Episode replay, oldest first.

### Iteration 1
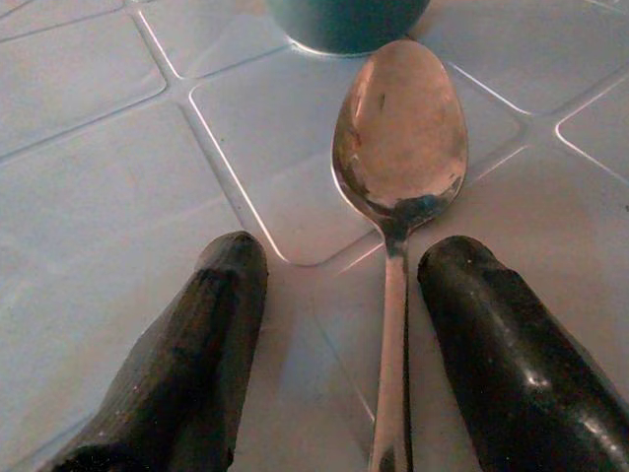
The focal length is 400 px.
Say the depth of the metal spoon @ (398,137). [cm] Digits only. 11.8
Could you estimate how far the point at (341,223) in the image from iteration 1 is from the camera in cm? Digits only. 11.2

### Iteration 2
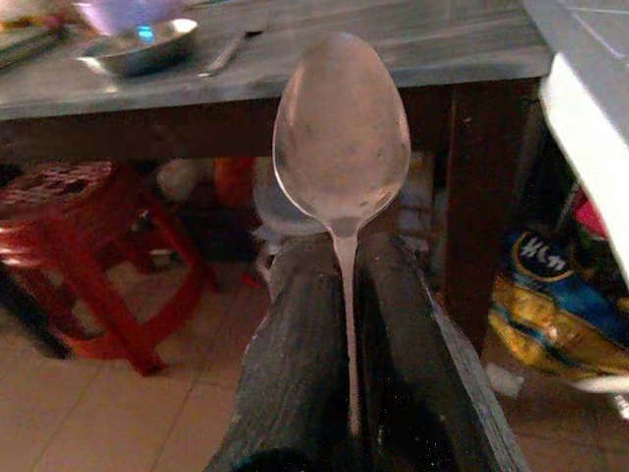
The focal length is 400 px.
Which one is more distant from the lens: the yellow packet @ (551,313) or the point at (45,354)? point at (45,354)
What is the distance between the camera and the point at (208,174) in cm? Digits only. 102.6
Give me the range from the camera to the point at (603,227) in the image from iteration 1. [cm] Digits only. 10.9
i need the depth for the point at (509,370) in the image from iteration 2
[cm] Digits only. 79.5
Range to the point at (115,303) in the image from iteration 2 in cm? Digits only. 80.2
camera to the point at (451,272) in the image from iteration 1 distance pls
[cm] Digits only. 8.6
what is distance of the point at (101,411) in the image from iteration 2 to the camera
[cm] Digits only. 87.8
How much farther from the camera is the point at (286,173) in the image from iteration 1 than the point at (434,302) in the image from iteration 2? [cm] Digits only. 5.4
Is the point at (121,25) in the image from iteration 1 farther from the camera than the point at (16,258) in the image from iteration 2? no
